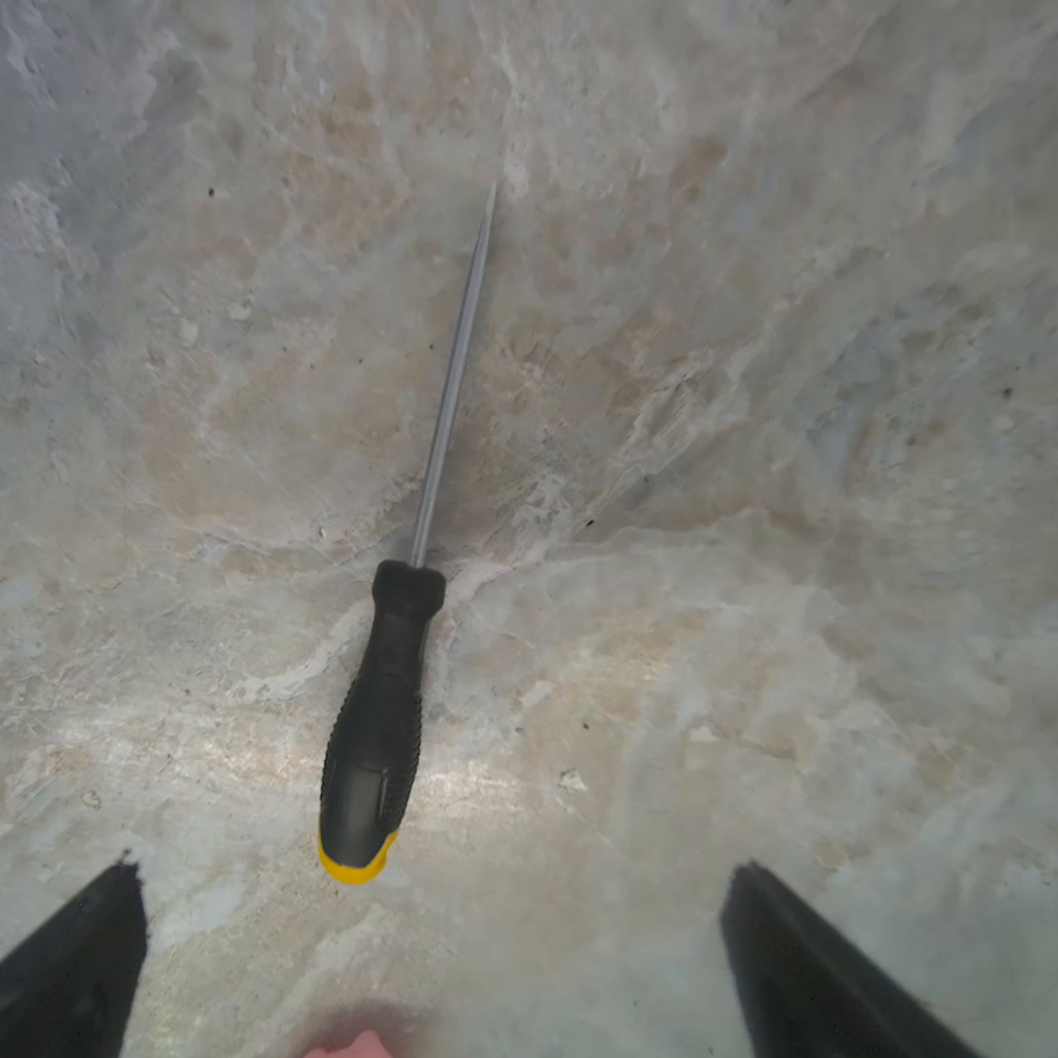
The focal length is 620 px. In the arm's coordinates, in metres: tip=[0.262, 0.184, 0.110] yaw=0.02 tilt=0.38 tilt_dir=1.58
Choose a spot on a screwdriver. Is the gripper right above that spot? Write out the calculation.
Screwdriver: pixel (370, 752)
Spot straight below the gripper: (462, 695)
Gap right in the picture ~ -0.025 m
Gap up in the picture ~ -0.006 m
Picture right, in the arm's axes = (cos(yaw), sin(yaw)) = (cos(0.02), sin(0.02)) = (1.000, 0.020)
Picture up, in the arm's axes = (-sin(yaw), cos(yaw)) = (-0.020, 1.000)
Move = gap right * picture right + gap up * picture up = -0.025 * (1.000, 0.020) + (-0.006) * (-0.020, 1.000) = (-0.025, -0.007) m
New position = tip + move = (0.262, 0.184) + (-0.025, -0.007) = (0.237, 0.177) m
Distance to move = sqrt((-0.025)**2 + (-0.007)**2) = 0.026 m
Lined up (within 0.02 m)? 0.026 >= 0.02, so no
